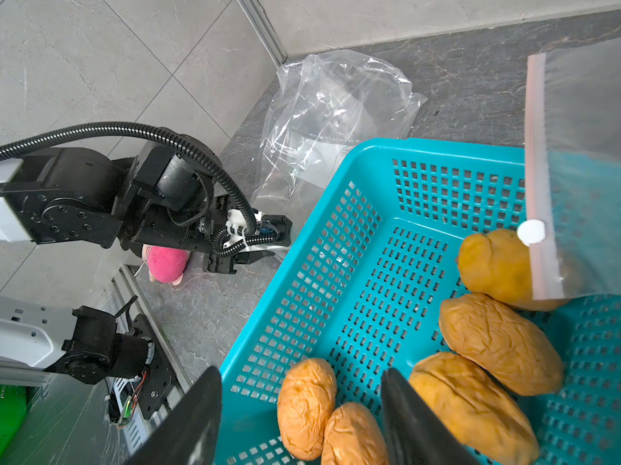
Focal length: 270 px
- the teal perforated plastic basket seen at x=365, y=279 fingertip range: 263 mm
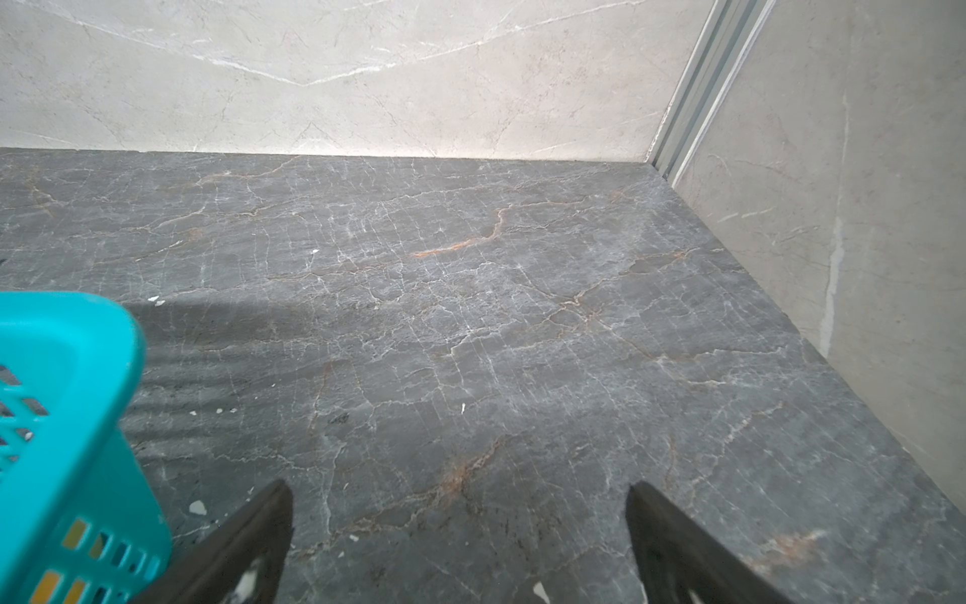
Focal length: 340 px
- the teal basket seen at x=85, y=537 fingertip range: 99 mm
